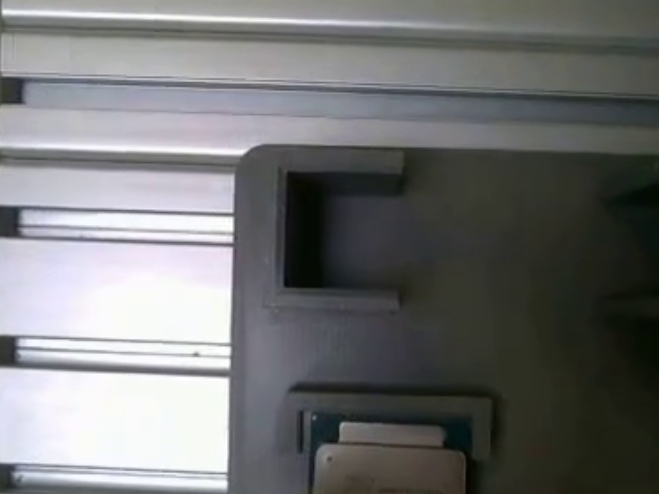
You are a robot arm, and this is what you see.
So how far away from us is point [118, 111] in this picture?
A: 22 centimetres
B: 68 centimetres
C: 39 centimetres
A
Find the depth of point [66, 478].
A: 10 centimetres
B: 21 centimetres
B
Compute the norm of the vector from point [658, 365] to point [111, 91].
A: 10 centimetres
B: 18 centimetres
B
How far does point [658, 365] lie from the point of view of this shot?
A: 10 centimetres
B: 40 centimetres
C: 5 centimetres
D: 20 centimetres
D
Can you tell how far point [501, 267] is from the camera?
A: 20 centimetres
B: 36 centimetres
A
